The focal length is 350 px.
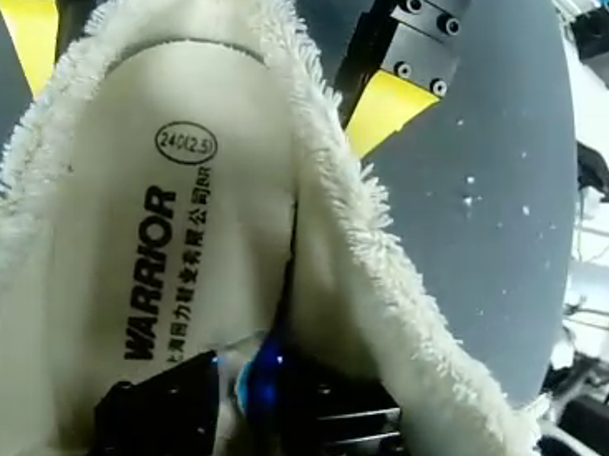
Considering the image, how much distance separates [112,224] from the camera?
0.261 feet

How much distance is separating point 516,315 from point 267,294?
0.493 feet

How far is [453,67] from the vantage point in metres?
0.078

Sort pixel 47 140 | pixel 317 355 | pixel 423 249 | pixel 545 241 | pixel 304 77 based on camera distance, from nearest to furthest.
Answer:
1. pixel 47 140
2. pixel 304 77
3. pixel 317 355
4. pixel 423 249
5. pixel 545 241

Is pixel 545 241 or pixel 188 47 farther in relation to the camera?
pixel 545 241

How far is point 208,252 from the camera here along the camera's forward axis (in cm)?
9.3

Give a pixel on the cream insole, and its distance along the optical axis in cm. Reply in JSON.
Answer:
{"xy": [156, 256], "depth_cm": 8.7}

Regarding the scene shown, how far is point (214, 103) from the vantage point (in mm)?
88

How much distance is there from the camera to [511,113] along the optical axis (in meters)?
0.159

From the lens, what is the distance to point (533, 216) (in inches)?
6.59

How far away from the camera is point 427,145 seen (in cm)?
13.9

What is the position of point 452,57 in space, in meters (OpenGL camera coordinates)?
(0.039, 0.043, -0.076)

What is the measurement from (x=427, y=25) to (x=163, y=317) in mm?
103

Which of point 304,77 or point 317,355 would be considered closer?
point 304,77

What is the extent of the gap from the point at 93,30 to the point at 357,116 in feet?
0.213

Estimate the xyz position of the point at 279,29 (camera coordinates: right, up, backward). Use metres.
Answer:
(-0.004, 0.046, -0.072)

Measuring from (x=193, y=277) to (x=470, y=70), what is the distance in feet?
0.516

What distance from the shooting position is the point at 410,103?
81mm
